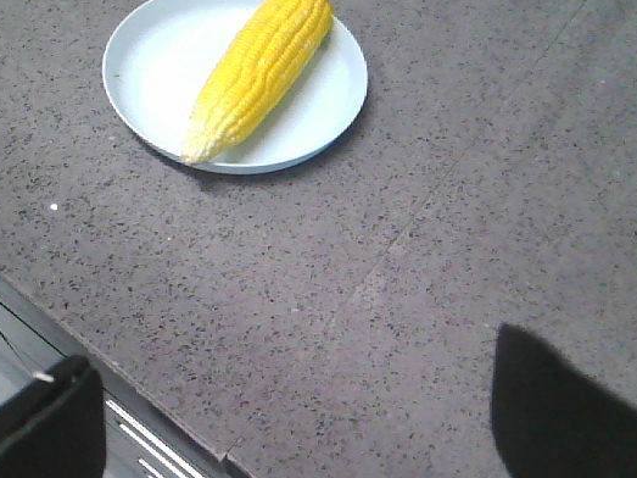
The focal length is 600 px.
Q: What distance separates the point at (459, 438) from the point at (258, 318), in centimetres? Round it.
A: About 12 centimetres.
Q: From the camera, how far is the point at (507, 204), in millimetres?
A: About 409 millimetres.
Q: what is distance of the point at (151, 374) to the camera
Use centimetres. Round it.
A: About 31 centimetres.
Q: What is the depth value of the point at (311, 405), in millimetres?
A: About 318 millimetres.
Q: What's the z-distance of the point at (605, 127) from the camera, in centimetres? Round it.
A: About 46 centimetres.
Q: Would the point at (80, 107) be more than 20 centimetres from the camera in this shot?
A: Yes.
